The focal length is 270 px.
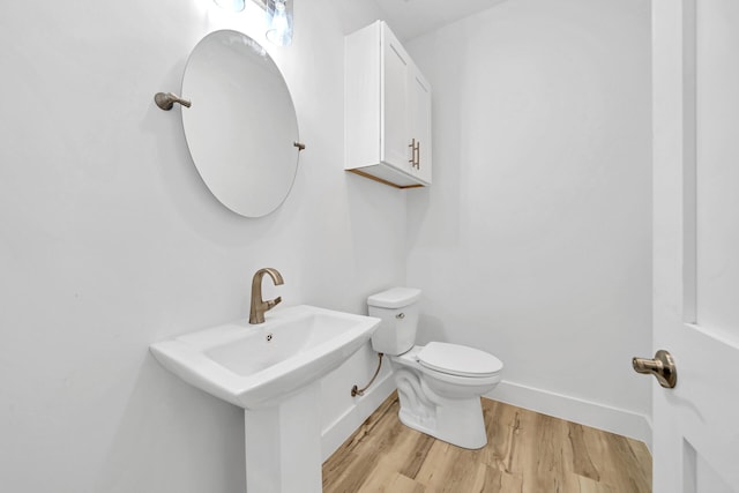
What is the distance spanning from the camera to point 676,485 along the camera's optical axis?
437 mm

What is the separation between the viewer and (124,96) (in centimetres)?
68

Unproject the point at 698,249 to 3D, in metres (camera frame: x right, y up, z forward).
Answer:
(0.50, -0.01, 0.41)

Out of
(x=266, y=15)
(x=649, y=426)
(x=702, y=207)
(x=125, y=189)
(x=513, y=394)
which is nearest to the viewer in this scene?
(x=702, y=207)

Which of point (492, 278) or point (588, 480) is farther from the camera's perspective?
point (492, 278)

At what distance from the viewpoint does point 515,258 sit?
173cm

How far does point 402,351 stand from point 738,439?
1.37 meters

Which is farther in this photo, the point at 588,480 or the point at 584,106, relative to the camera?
the point at 584,106

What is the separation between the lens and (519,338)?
1.73m

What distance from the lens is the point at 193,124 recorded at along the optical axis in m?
0.80

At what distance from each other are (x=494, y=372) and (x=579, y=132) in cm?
144

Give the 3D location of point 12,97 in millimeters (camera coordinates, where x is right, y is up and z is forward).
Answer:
(-713, 297, 530)

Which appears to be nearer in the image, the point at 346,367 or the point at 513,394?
the point at 346,367

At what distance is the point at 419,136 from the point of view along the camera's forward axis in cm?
174

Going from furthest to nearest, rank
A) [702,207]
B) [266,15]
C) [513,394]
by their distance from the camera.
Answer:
[513,394]
[266,15]
[702,207]

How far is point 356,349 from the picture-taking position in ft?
2.69

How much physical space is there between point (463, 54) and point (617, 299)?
1.82m

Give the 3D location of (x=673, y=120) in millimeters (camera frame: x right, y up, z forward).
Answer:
(506, 209, 442)

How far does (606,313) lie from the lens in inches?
58.9

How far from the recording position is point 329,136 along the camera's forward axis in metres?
1.36

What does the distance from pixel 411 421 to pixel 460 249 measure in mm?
1131

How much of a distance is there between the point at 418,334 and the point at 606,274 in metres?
1.23

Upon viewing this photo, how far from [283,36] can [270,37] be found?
51 mm
